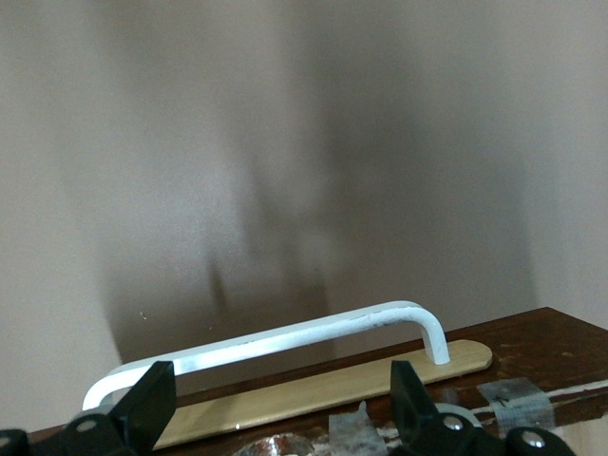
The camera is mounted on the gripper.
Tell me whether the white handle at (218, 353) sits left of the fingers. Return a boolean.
true

